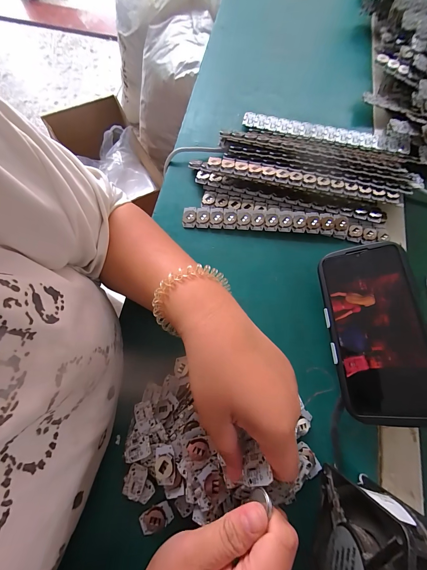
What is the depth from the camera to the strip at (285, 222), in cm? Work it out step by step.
Edge pixels: (183, 213), (386, 232)
Real span parallel to the image plane ≈ 27.3 cm
Span in pixels = √((386 - 183)² + (232 - 213)²) = 204 px
Focal length ≈ 250 px
Depth = focal length × real span / span in pixels = 250 × 27.3 / 204 = 33.5 cm
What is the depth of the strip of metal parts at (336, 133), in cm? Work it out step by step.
Edge pixels: (242, 121), (406, 145)
Real span parallel to the image plane ≈ 26.1 cm
Span in pixels = √((406 - 242)² + (145 - 121)²) = 166 px
Depth = focal length × real span / span in pixels = 250 × 26.1 / 166 = 39.3 cm
